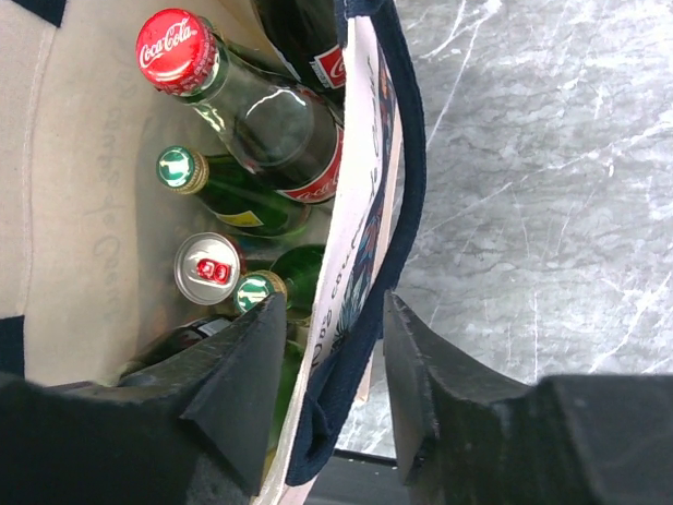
Give me the depth of the spot at pixel (39,154). Use cm. Tell me briefly. Roughly 23 centimeters.
How far would I have to move to get from the bag seen at (83,189) to the spot at pixel (581,51) in a straight line in cm? Tell me briefly. Around 41 centimeters.
quick q: the bag seen at (83,189) farther from cam than the spot at pixel (277,302)? Yes.
